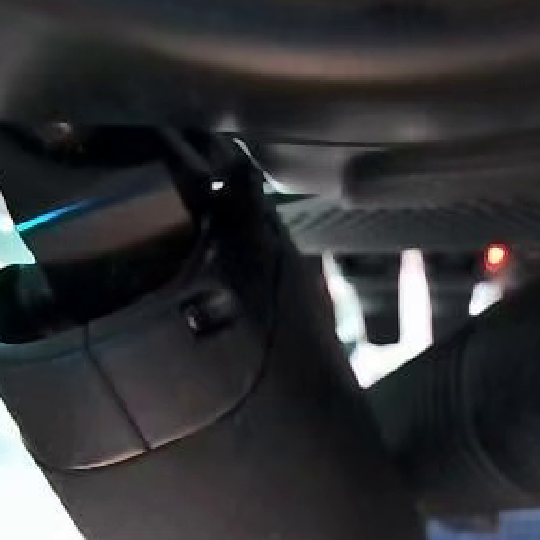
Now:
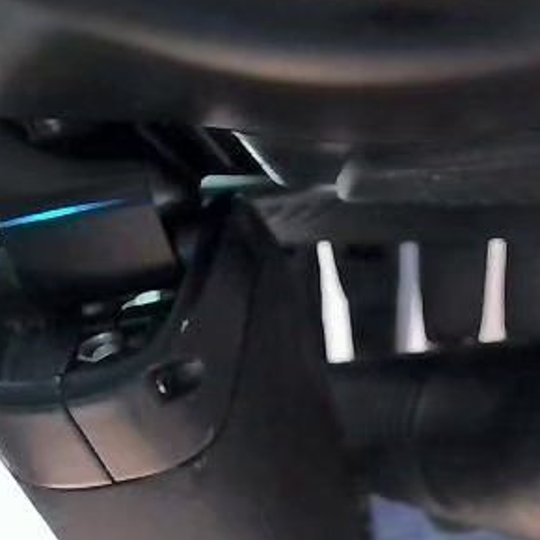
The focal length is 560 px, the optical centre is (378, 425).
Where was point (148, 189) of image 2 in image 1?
on the gripper
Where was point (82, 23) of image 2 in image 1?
on the gripper
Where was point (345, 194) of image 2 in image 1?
on the gripper
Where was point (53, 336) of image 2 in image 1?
on the gripper
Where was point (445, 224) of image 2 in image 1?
on the gripper
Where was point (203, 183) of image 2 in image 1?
on the gripper
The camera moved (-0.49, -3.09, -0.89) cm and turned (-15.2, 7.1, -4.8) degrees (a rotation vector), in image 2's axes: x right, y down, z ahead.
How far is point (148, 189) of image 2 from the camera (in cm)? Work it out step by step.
Match in image 1: it moves with the camera, so can't triangulate
Estimated depth ≈ 5.4 cm
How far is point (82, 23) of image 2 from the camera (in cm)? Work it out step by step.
Match in image 1: it moves with the camera, so can't triangulate
Estimated depth ≈ 3.8 cm
